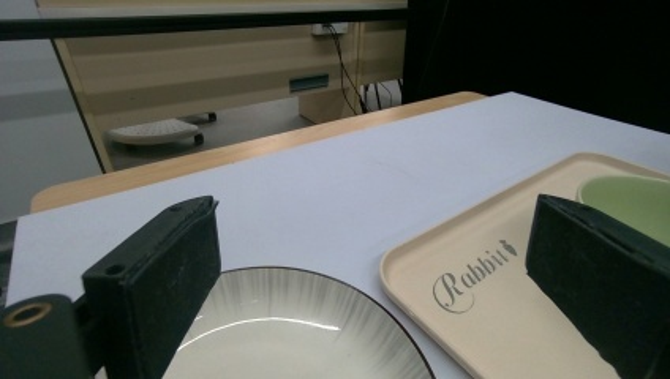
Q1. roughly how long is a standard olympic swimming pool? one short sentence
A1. An Olympic swimming pool is 50 metres long.

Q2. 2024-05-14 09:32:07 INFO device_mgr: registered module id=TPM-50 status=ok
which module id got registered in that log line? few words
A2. Module id TPM-50

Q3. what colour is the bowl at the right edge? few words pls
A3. Light green

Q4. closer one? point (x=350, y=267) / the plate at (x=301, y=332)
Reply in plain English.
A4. Of point (x=350, y=267) and the plate at (x=301, y=332), the lower depth value goes to the plate at (x=301, y=332).

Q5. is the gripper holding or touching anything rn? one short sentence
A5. No, the gripper is open and isn't holding anything.

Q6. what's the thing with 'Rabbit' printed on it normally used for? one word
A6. Serving

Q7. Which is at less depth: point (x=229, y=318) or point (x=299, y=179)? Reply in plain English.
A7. Looking at point (x=229, y=318) and point (x=299, y=179), what sits nearer the lens is point (x=229, y=318).

